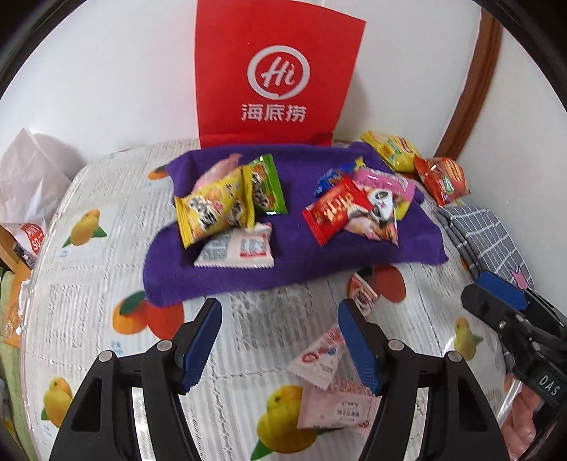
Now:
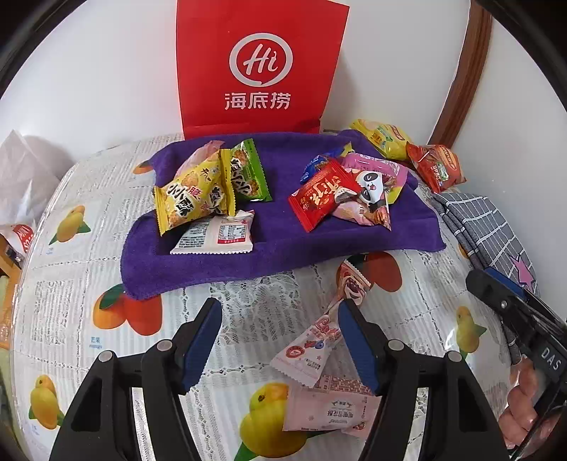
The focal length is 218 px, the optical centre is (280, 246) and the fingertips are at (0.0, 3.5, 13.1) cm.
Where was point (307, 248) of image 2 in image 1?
[323, 262]
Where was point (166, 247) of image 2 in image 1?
[188, 258]
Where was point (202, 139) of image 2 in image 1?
[219, 150]
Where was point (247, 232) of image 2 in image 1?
[267, 246]
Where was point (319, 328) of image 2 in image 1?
[332, 336]
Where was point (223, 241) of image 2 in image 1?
[245, 255]
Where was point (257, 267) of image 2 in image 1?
[277, 280]
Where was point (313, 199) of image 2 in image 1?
[327, 214]
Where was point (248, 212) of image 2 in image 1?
[265, 225]
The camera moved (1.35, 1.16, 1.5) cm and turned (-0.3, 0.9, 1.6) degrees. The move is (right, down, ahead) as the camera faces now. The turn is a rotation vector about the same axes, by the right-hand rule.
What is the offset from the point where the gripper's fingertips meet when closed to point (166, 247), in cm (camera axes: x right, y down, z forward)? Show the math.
Match in image 1: (188, 258)
Lens distortion: too large to triangulate
Estimated depth ≈ 16.7 cm
Right of the camera ≈ -9.6 cm
Down from the camera ≈ 0.1 cm
From the fingertips = (right, down, depth) - fingertips = (-9.6, 0.1, 16.7) - (0.0, 3.5, 13.1) = (-9.6, -3.4, 3.6) cm
Would the fingertips close on that exact spot? no
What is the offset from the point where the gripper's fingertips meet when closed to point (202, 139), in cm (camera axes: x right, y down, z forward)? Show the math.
Match in image 1: (219, 150)
Lens distortion: too large to triangulate
Estimated depth ≈ 27.7 cm
Right of the camera ≈ -11.4 cm
Down from the camera ≈ -15.7 cm
From the fingertips = (right, down, depth) - fingertips = (-11.4, -15.7, 27.7) - (0.0, 3.5, 13.1) = (-11.4, -19.2, 14.6) cm
Would the fingertips close on that exact spot? no
